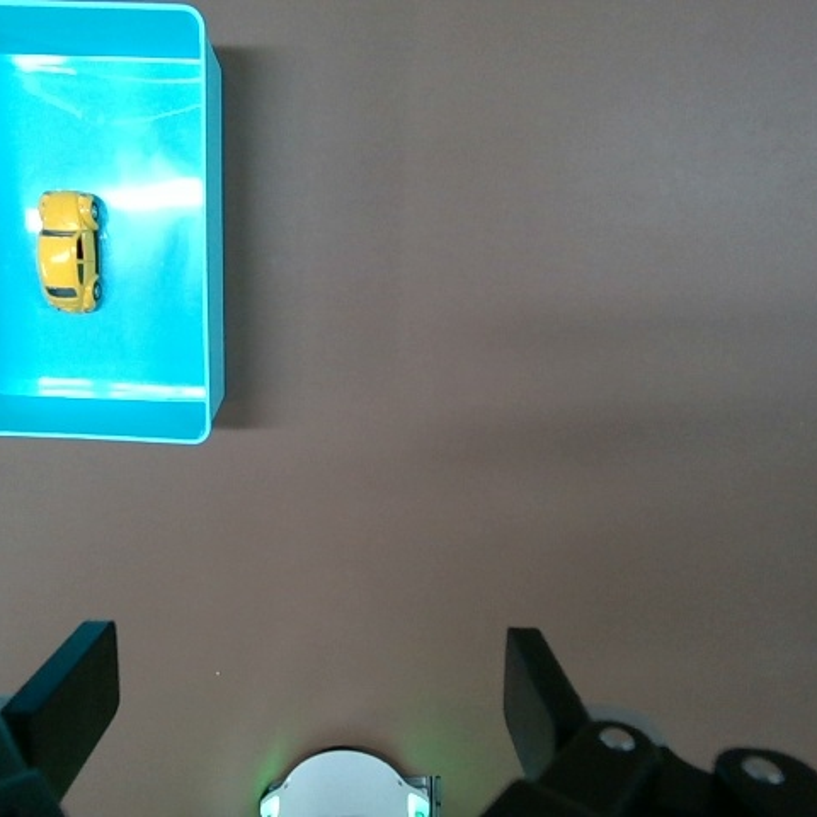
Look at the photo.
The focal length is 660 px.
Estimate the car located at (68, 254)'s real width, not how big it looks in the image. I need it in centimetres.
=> It's about 5 centimetres across.
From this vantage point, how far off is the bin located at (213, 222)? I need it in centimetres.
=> 54 centimetres from the camera.
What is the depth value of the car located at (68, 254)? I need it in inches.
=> Around 22 inches.
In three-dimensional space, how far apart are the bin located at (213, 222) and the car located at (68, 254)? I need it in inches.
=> Looks like 5 inches.
